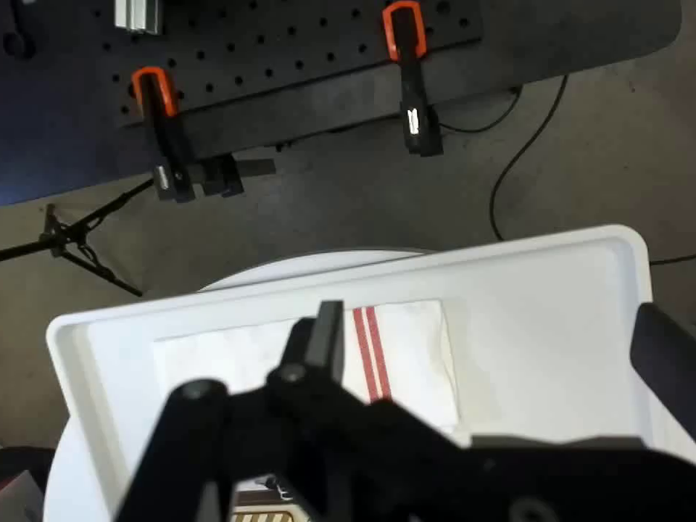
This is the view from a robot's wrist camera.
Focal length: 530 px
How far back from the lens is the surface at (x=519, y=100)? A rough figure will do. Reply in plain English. Its depth is about 119 centimeters.
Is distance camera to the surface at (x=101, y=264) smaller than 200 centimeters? Yes
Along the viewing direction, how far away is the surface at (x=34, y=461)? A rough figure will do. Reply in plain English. 121 centimeters or so.
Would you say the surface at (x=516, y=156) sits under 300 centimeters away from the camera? Yes
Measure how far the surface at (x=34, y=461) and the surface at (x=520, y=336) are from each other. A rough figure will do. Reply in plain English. Approximately 114 centimeters.
